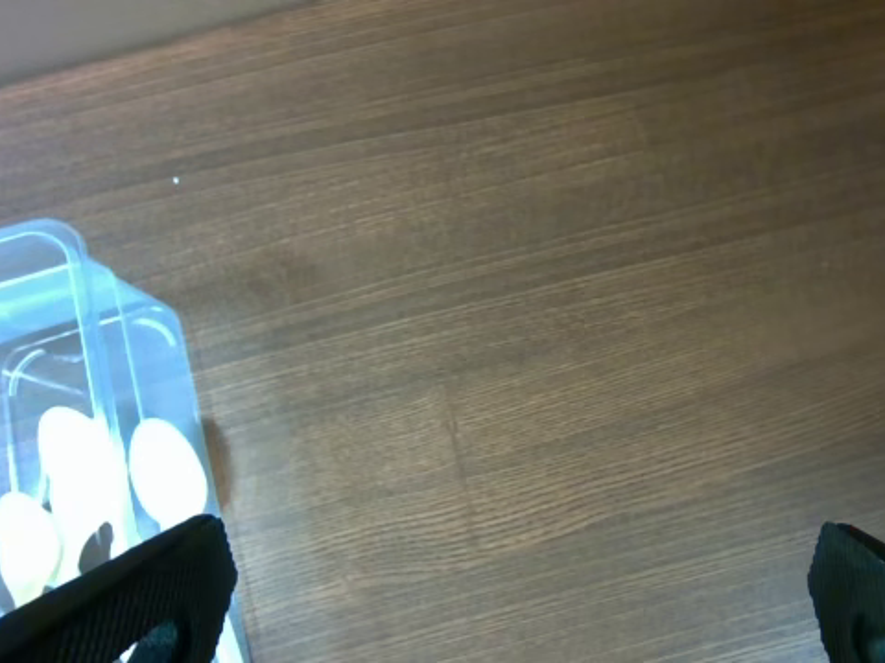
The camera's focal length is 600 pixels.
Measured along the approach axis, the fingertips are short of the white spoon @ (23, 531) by 17 cm.
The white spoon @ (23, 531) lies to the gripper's left.
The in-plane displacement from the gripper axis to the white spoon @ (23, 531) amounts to 26 cm left and 16 cm down.
